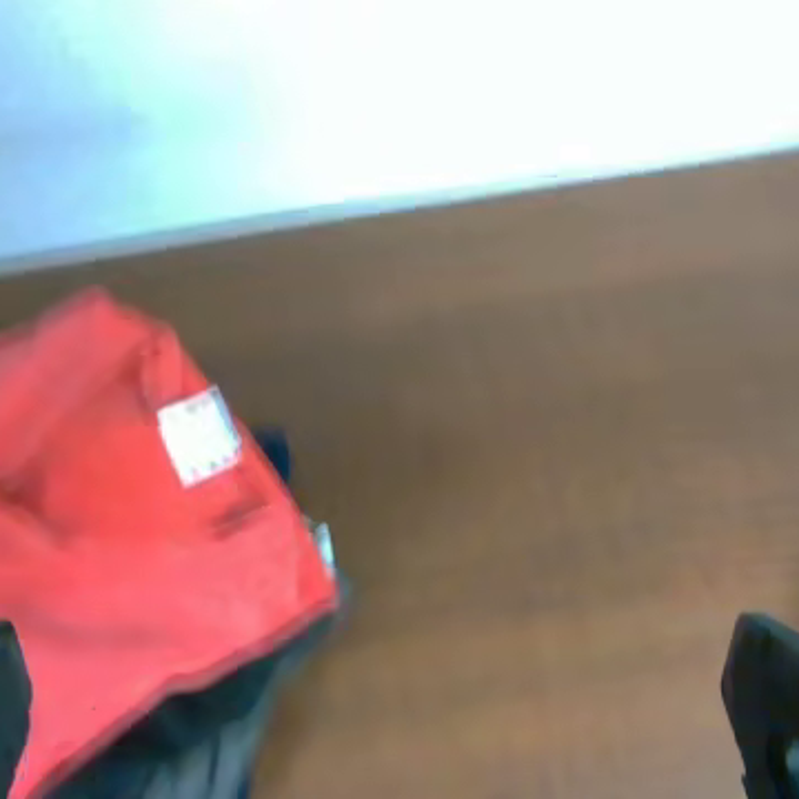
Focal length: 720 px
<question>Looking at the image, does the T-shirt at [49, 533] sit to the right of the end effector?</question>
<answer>No</answer>
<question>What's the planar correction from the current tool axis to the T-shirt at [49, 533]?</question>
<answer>Left by 15.0 centimeters; down by 12.6 centimeters</answer>
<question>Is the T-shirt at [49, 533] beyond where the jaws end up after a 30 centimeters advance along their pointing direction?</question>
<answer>No</answer>
